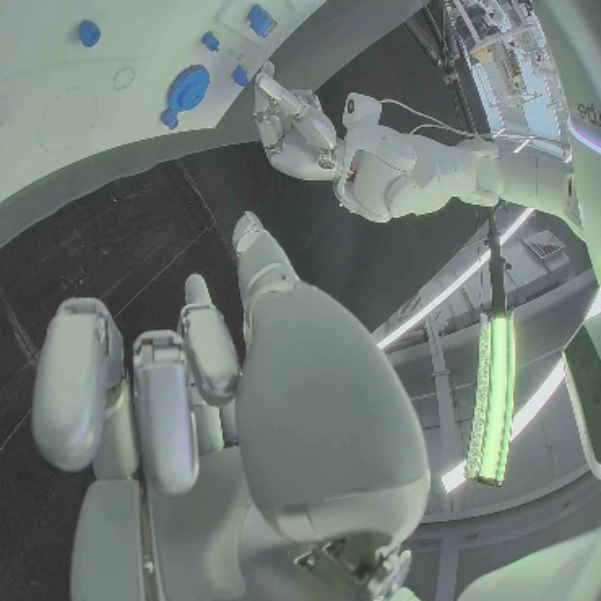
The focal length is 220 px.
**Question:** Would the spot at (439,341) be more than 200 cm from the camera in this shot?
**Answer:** yep

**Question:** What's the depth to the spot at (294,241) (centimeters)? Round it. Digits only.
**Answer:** 113

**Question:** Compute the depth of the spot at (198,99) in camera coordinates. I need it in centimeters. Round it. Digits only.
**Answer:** 23

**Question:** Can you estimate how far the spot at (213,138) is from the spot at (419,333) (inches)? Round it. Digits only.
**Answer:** 136

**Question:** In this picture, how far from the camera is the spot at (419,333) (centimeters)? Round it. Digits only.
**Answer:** 313

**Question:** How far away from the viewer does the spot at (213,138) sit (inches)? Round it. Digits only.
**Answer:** 17

